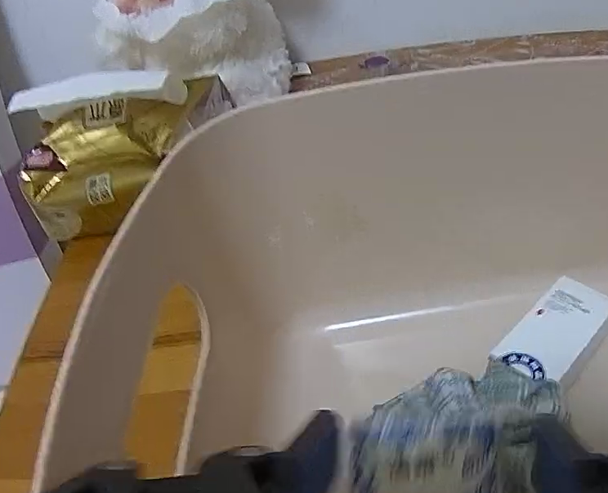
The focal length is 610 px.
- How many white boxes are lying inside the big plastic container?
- One
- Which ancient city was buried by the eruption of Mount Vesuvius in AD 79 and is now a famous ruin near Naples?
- Pompeii
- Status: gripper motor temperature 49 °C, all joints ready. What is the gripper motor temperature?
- 49 °C
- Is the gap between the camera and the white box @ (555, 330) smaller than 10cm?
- Nope
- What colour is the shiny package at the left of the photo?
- The shiny package is gold.
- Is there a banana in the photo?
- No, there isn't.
